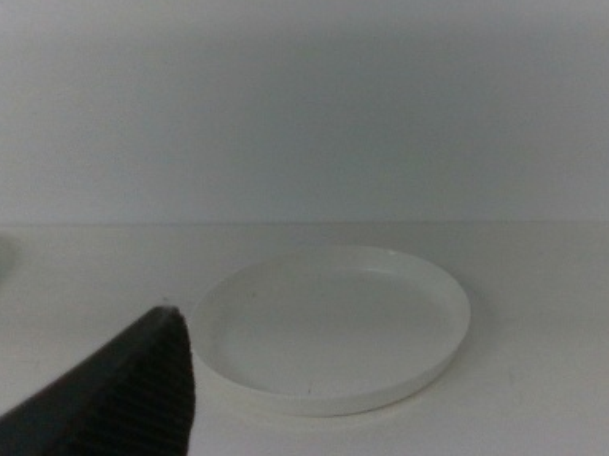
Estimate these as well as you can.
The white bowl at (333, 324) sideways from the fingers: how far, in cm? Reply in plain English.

It's 3.3 centimetres to the left.

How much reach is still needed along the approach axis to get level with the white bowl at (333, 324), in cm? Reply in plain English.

The white bowl at (333, 324) is 33.2 centimetres ahead.

